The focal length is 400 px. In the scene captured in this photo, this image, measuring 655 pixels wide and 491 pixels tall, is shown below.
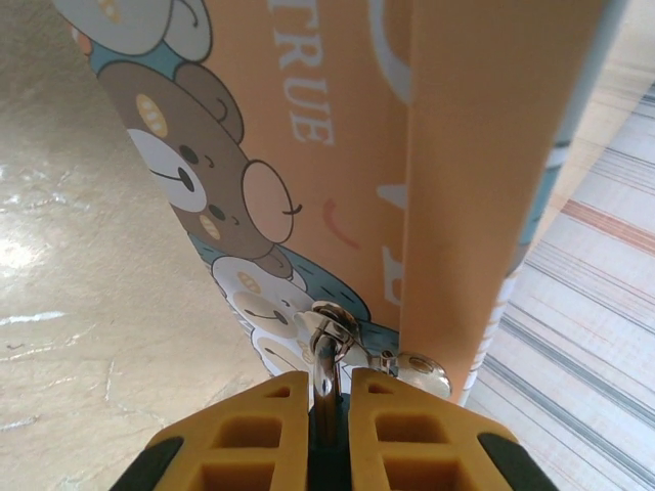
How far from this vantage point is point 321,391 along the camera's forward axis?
0.258 feet

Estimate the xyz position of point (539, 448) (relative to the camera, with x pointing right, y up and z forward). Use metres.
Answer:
(0.335, -0.318, 0.611)

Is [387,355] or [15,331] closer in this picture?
[387,355]

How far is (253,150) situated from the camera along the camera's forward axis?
0.235ft

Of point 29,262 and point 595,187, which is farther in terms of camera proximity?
point 595,187

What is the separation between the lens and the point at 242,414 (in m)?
0.072

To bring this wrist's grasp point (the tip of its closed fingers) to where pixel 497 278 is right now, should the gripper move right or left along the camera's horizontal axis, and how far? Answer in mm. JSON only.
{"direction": "right", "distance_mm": 24}

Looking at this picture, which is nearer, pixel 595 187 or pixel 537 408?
pixel 537 408

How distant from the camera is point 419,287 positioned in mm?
67

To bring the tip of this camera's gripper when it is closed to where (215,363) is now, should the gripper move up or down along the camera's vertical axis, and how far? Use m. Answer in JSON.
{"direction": "down", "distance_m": 0.027}

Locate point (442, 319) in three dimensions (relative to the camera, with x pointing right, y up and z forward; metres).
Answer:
(0.021, -0.013, 0.069)

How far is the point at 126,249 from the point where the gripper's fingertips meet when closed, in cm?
8.5

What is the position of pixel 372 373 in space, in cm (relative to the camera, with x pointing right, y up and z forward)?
(1.1, -2.9, 8.7)

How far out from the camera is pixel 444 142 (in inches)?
1.84

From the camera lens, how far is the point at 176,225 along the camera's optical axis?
0.144 metres

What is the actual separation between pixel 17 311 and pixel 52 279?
13 mm

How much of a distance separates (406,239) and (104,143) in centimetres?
9.5

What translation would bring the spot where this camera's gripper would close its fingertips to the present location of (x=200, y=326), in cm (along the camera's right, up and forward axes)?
(-5.7, -0.4, 8.7)

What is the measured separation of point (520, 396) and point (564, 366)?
0.083 meters

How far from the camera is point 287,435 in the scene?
0.210ft

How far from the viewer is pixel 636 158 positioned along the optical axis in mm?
654

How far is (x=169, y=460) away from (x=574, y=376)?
715 millimetres

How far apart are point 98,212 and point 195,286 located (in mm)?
55

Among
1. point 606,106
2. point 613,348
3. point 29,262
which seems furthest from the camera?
point 613,348

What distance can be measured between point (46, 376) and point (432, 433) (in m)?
0.135

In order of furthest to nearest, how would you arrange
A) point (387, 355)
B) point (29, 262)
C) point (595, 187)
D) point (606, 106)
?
1. point (595, 187)
2. point (606, 106)
3. point (29, 262)
4. point (387, 355)

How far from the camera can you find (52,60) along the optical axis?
0.311 ft
